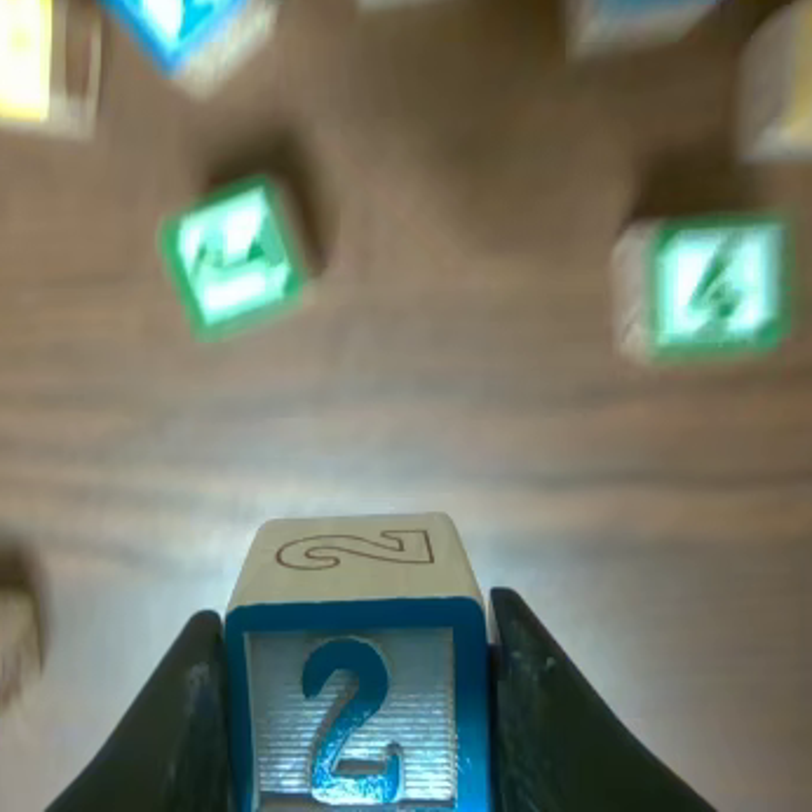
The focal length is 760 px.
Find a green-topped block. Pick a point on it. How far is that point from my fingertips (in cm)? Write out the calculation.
Where the fingertips would meet: pixel (330, 665), depth ≈ 9.5 cm
Green-topped block: pixel (233, 252), depth ≈ 19.1 cm
Forward = object depth − fingertip depth = 19.1 − 9.5 = 9.6 cm
Right of the fingertips ≈ -2.5 cm
Down from the fingertips ≈ -6.8 cm
Distance = √(forward² + right² + down²) = √(9.6² + (-2.5)² + (-6.8)²) = 12.0 cm
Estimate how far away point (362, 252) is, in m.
0.217
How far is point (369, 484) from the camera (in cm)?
22.9
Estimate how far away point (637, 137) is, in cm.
20.3
